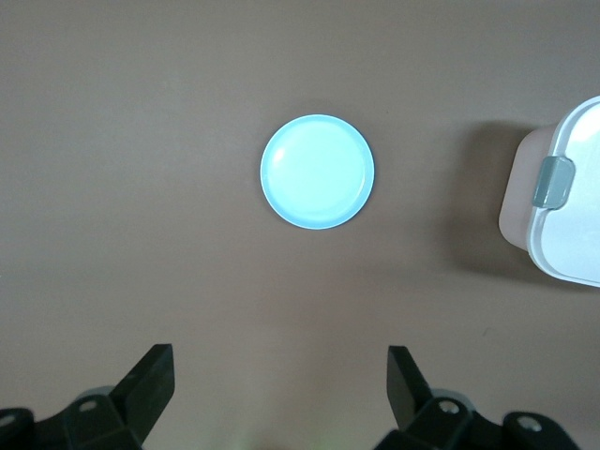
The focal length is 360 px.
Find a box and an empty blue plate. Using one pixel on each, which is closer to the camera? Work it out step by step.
Box: pixel (562, 197), depth: about 45.5 cm
Empty blue plate: pixel (317, 172), depth: about 60.4 cm
Comparison: 45.5 < 60.4
Closer: box
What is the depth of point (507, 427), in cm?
9.7
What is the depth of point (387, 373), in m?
0.152
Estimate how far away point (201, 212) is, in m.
0.626
